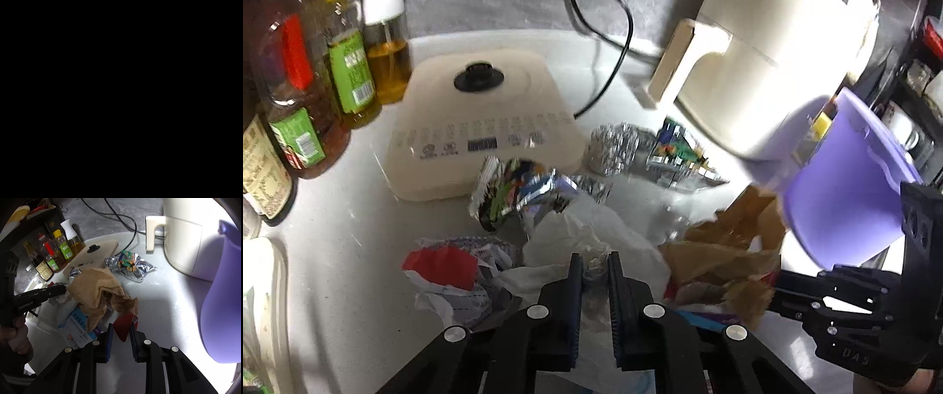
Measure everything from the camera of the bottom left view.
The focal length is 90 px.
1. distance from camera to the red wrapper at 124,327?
The red wrapper at 124,327 sits about 11.7 cm away.
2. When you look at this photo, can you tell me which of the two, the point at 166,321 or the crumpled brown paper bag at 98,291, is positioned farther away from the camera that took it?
The point at 166,321 sits farther back.
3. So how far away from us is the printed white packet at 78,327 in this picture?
Depth: 14.5 cm.
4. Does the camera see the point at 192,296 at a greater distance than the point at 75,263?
no
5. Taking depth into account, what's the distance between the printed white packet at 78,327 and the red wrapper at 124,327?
About 8.3 cm, straight-line.
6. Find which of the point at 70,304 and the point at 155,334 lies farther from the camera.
the point at 70,304
